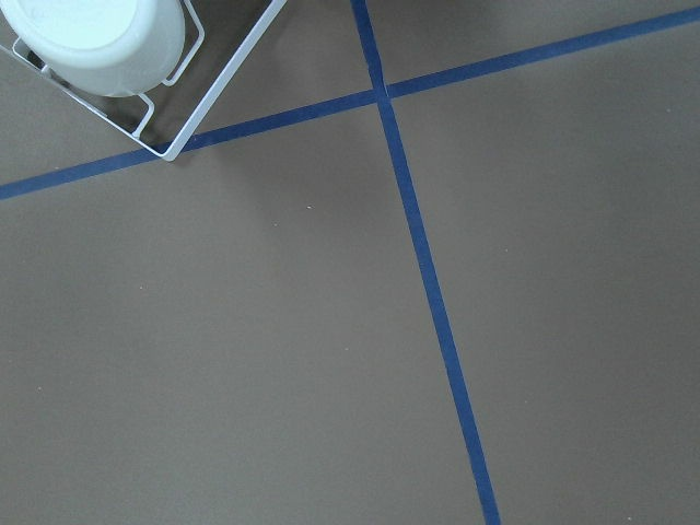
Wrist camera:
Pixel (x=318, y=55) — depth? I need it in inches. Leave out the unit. 13.8
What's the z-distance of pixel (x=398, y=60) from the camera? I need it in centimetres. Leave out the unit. 34.8
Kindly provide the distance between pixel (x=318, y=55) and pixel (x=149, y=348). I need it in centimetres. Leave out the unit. 23.2
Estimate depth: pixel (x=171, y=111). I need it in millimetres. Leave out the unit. 348
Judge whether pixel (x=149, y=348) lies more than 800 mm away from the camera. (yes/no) no
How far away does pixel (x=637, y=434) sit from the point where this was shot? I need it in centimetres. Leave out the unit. 34.1
